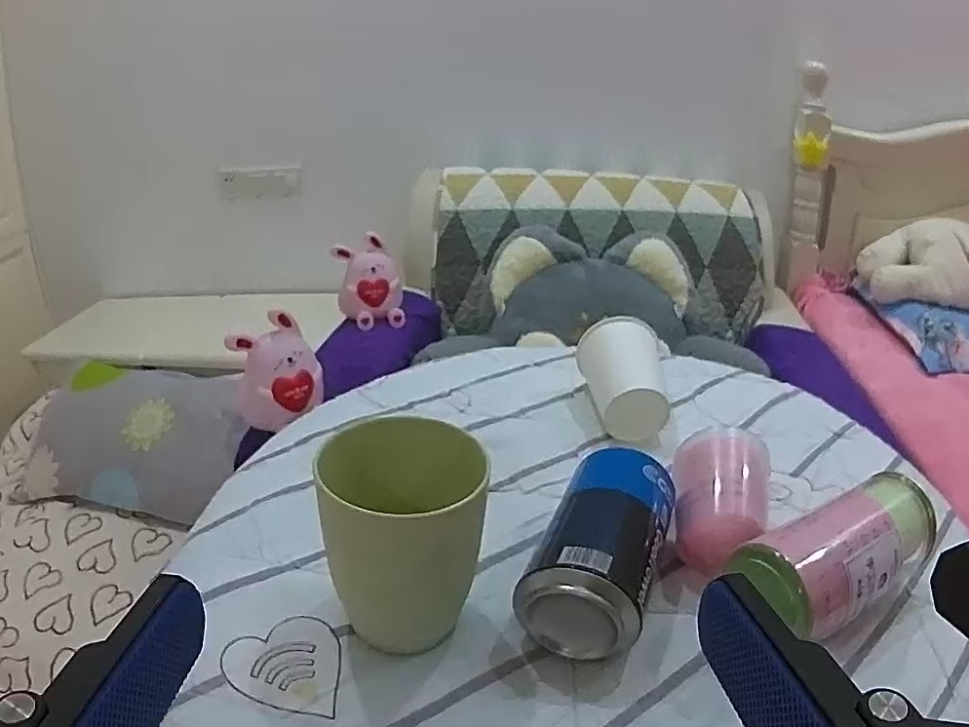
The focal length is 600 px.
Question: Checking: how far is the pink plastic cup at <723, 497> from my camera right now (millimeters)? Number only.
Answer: 303

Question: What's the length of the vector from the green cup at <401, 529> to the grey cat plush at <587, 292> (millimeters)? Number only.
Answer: 842

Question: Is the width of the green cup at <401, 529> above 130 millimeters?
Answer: No.

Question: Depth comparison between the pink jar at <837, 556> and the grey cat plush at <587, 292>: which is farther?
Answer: grey cat plush

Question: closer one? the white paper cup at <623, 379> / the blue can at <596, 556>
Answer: blue can

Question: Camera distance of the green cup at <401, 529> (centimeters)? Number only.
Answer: 23.5

